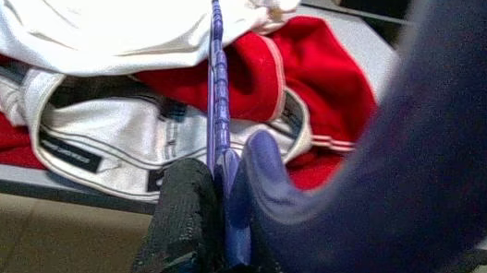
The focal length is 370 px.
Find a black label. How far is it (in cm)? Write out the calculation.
Position in the image: (72, 154)
Edge pixels: (40, 139), (98, 166)
Apparent span = sqrt((98 - 40)^2 + (166 - 139)^2) = 64 px
Physical span: about 4.6 cm
Distance from the camera = focal length * physical span / apparent span = 370 * 4.6 / 64 = 26.6 cm
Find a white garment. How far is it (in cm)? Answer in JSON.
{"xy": [121, 8], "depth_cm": 28.6}
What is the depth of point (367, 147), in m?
0.050
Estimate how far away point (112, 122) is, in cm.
29.6
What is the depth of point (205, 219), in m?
0.069
